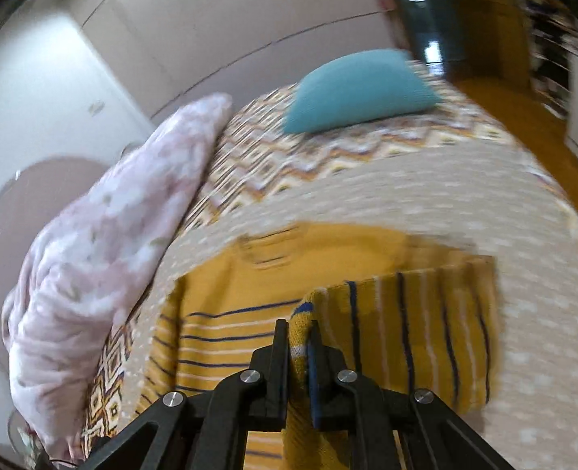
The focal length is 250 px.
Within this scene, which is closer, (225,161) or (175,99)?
(225,161)

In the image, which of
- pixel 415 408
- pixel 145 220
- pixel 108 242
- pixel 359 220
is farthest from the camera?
pixel 145 220

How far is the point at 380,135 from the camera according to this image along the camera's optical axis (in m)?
0.512

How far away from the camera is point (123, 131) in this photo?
5.209 feet

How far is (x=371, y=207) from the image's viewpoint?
0.383 metres

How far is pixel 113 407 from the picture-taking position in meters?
0.349

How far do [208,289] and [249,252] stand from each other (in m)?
0.098

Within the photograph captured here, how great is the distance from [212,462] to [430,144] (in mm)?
551

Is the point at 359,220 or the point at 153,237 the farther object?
the point at 153,237

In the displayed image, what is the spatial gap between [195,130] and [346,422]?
3.100ft

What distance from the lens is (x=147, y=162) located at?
2.060 ft

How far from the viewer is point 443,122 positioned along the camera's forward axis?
0.452 meters

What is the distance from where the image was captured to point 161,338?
0.350 metres

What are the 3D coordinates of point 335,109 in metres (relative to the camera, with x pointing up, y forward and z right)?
(0.311, 0.548, 0.112)

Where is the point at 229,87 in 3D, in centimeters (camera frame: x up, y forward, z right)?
(120.2, 172.1, -47.9)

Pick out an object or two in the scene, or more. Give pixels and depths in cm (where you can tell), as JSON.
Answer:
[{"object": "sweater", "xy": [257, 291], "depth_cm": 37.3}, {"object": "sleeve cuff", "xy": [303, 327]}, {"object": "pillow", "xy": [358, 92], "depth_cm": 51.2}]

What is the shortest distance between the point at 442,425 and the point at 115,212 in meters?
0.683

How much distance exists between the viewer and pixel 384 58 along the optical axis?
49.8cm
